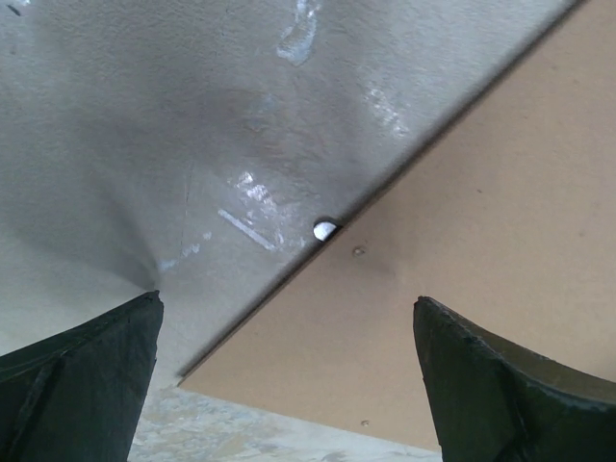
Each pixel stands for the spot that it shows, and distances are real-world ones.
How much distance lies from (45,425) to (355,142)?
105 mm

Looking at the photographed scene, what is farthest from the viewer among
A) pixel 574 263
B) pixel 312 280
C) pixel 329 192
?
pixel 574 263

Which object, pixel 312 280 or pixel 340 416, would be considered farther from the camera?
pixel 340 416

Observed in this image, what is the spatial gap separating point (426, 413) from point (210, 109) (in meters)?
0.228

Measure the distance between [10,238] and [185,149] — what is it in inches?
2.52

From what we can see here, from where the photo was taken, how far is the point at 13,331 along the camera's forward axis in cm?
15.5

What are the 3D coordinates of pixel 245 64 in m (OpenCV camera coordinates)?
(-0.016, -0.044, 0.109)

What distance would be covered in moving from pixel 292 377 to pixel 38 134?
0.489 feet

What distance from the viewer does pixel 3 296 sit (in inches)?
5.64

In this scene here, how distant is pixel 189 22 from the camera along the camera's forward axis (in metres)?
0.101

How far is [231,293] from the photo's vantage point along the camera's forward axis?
16.1cm

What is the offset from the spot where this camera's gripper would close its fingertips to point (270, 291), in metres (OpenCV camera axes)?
(-0.008, -0.002, 0.016)

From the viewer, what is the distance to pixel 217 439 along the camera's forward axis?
0.768ft

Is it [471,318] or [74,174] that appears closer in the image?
[74,174]

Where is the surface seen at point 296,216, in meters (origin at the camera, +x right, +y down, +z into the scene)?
(-0.004, -0.005, 0.143)

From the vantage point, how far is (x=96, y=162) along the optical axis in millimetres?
119

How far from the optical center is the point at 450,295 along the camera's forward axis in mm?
183

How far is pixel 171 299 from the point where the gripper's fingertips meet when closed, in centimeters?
4.6

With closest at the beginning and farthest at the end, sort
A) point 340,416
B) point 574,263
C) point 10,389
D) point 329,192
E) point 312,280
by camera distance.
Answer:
point 10,389
point 329,192
point 312,280
point 574,263
point 340,416

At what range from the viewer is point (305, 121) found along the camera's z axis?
0.401 ft

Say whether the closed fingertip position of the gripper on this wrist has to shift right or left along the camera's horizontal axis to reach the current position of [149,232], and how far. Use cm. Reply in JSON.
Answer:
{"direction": "left", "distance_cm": 4.5}

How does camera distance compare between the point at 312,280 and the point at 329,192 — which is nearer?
the point at 329,192

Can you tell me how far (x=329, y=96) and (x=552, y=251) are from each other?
125mm

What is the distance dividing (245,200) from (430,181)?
6.3 centimetres

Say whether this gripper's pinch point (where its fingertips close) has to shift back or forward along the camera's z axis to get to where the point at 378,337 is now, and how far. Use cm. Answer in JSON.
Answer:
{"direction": "forward", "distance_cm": 4.5}

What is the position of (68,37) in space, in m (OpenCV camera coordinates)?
(-0.057, -0.046, 0.098)

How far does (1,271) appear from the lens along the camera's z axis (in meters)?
0.137
